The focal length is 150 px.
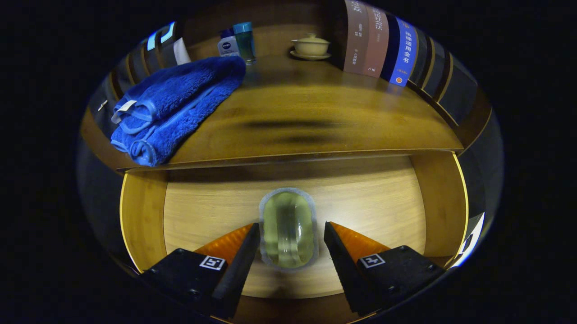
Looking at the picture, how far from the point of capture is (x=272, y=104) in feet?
0.427

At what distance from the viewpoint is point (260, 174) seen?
8.75 inches

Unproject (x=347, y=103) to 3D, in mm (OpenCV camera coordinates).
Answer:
(57, -76, 129)

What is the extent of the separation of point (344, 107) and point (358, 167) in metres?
0.131

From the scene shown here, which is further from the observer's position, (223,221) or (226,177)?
(226,177)

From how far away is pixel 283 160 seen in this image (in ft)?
0.339

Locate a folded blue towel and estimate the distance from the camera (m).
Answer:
(176, 103), 0.089 m

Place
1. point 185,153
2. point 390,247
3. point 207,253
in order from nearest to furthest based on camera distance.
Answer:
1. point 207,253
2. point 185,153
3. point 390,247

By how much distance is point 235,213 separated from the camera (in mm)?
197

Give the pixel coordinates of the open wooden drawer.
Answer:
(144, 211)

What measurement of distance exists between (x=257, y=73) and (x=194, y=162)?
0.183 m

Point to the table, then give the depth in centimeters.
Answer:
[316, 116], 11.8 centimeters

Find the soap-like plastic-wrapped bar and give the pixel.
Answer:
(289, 229)

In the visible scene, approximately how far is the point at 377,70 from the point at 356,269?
0.308m

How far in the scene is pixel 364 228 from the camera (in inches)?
7.08

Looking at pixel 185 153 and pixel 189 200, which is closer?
pixel 185 153

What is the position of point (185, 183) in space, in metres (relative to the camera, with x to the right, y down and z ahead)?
(-0.192, 0.032, 0.217)

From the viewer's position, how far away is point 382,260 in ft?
0.181

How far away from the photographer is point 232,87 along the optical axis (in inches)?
5.76

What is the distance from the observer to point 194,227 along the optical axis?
185 millimetres

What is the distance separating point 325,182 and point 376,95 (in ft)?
0.524
